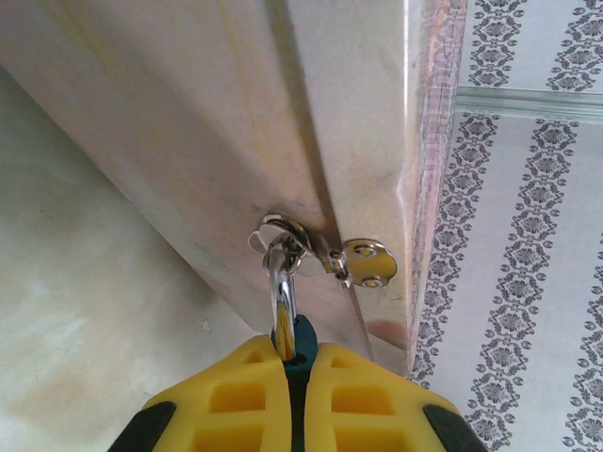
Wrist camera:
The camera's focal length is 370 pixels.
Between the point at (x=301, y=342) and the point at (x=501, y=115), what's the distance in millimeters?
813
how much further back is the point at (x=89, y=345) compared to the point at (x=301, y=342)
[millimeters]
49
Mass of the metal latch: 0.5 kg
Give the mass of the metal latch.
0.5 kg
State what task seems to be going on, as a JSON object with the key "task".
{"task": "gripping or handling the curved metal piece hooked on a latch"}
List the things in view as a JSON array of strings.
["yellow and black gripper fingers", "curved silver metal piece", "shiny metal latch", "pale stained panel", "mottled cream surface", "white surface with dark floral stripes"]
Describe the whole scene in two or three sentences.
A yellow two-fingered gripper reaches toward a shiny metal latch on a pale, stained panel and meets a curved silver metal piece attached to it. A mottled cream surface lies to the left. On the right is a white surface with stripes of dark ornate floral patterning.
